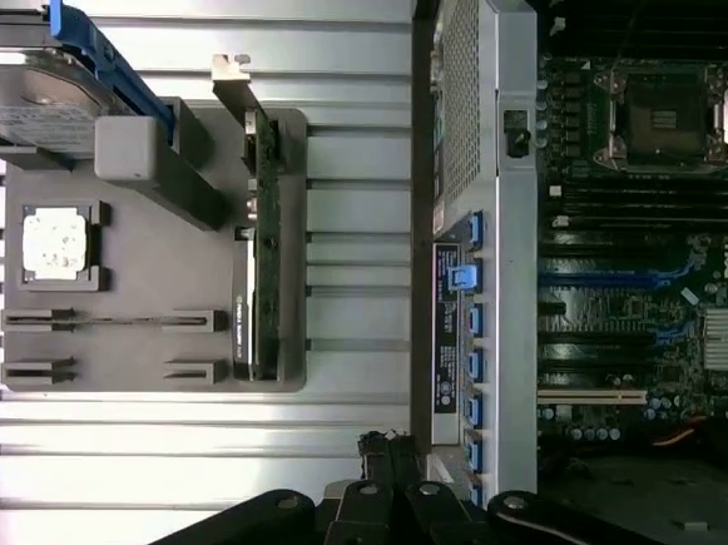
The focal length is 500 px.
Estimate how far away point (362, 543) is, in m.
0.083
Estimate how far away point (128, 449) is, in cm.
36.4
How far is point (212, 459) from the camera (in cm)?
36.4
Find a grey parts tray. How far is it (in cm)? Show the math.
Pixel: (169, 268)
Edges: (7, 248), (305, 250)
Span in pixels = √((305 − 7)² + (250 − 248)²) = 298 px
Actual span ≈ 21.6 cm
Distance = focal length × actual span / span in pixels = 500 × 21.6 / 298 = 36.2 cm
